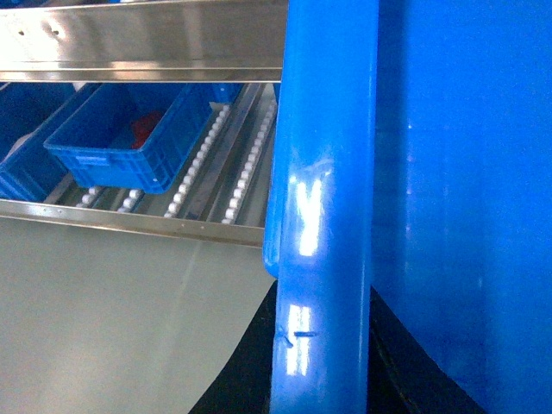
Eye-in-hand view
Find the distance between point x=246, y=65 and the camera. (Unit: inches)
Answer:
Approximately 16.0 inches.
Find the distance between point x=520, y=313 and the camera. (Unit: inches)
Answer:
Approximately 7.7 inches.
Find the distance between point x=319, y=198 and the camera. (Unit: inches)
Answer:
Approximately 2.6 inches.
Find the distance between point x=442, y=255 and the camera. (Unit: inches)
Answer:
Approximately 8.1 inches.
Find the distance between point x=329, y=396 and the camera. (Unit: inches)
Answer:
Approximately 2.5 inches.
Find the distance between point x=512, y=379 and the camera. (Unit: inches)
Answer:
Approximately 7.4 inches.
